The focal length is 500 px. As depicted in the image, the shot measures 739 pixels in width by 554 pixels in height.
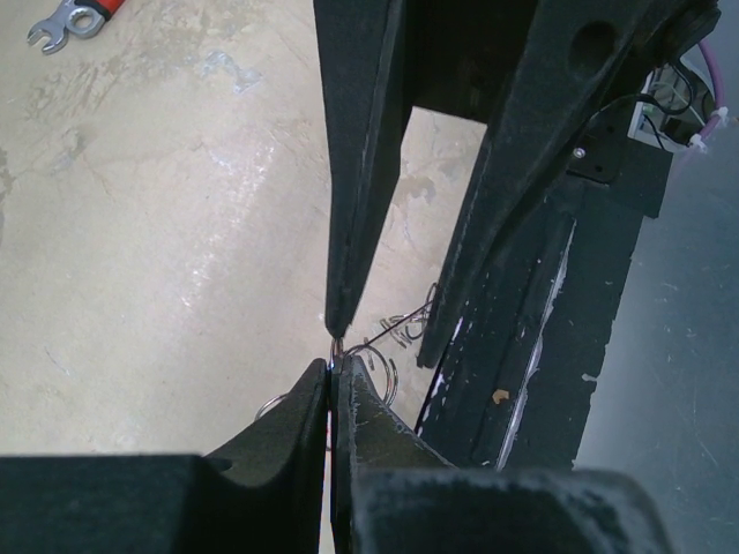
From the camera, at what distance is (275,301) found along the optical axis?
390 mm

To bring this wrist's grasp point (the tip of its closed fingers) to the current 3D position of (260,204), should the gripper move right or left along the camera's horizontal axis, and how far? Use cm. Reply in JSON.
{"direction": "left", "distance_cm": 8.2}

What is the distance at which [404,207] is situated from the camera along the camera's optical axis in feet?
1.358

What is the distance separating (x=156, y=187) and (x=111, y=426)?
19.3 cm

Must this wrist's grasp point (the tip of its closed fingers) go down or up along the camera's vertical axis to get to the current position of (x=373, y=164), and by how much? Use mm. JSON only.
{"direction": "up", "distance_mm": 50}

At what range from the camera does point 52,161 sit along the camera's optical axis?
42.0cm

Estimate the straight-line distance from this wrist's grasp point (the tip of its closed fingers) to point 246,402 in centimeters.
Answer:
24.4

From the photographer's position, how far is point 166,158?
16.63 inches

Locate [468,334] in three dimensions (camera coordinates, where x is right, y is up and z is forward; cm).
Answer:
(7.6, -4.4, 38.3)

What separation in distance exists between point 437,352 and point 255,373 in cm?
27.4

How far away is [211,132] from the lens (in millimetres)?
430

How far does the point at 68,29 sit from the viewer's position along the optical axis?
454mm

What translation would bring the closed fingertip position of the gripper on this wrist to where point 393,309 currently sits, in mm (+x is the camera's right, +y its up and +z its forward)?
(27, -1, 242)

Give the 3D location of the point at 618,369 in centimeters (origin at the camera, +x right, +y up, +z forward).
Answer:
(18.7, -7.0, 37.3)

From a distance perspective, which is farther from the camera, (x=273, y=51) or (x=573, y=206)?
(x=273, y=51)

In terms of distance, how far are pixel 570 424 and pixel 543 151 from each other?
1.030ft

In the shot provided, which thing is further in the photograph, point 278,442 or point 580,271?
point 580,271

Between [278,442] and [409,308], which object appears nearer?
[278,442]

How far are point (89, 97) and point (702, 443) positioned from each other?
57.1 cm

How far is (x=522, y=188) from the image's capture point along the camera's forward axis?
4.12 inches

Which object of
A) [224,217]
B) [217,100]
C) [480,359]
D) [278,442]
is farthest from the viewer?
[217,100]

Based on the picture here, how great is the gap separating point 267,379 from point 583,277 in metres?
0.258

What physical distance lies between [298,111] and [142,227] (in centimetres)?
16.6

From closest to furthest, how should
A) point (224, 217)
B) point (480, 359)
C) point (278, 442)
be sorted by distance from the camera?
point (278, 442) < point (480, 359) < point (224, 217)

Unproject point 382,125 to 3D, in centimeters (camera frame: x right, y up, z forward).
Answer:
(0.3, 3.3, 10.8)

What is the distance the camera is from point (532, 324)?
1.260 ft

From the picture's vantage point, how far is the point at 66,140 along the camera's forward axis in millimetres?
426
